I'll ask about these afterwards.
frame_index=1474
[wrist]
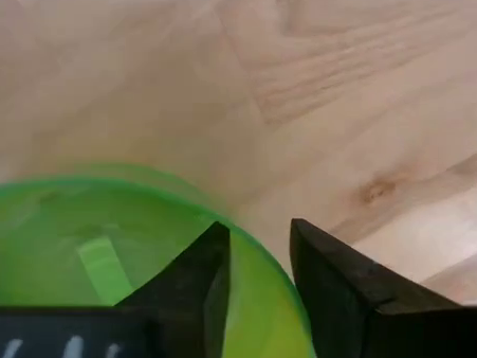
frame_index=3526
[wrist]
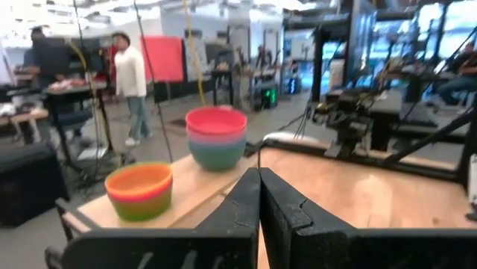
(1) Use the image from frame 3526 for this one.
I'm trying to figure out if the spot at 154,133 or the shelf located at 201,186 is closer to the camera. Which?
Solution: the shelf located at 201,186
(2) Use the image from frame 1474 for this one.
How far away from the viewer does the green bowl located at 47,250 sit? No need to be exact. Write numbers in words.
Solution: five inches
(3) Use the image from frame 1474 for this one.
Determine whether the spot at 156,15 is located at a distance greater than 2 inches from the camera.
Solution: yes
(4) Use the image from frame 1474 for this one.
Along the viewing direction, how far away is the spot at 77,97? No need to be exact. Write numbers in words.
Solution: four inches
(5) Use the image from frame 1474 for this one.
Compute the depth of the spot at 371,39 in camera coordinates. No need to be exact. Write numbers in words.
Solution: four inches
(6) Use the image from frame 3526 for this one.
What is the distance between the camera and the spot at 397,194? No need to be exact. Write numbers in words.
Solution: twenty-nine inches
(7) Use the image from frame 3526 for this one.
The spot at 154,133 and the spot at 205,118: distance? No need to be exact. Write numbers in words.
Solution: one hundred sixty inches
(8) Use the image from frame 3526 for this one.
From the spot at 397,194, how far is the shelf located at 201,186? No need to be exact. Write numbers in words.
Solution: twenty-four inches
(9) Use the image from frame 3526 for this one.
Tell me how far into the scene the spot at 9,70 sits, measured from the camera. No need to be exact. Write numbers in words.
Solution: eighty-eight inches
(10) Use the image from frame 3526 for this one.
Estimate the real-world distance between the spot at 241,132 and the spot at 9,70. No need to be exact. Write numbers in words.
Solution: one hundred ten inches
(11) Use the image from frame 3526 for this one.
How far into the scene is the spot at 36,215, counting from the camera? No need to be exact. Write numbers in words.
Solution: eighty-two inches
